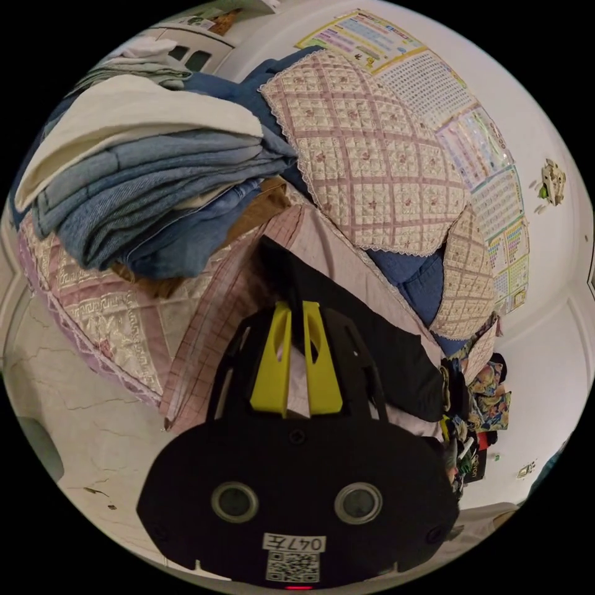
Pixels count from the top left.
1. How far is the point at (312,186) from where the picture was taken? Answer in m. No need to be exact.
~0.87 m
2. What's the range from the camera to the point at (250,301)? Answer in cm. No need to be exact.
~45 cm
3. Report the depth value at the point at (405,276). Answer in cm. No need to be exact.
~131 cm
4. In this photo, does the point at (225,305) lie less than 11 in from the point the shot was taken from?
no
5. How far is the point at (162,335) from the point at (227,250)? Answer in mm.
~300 mm
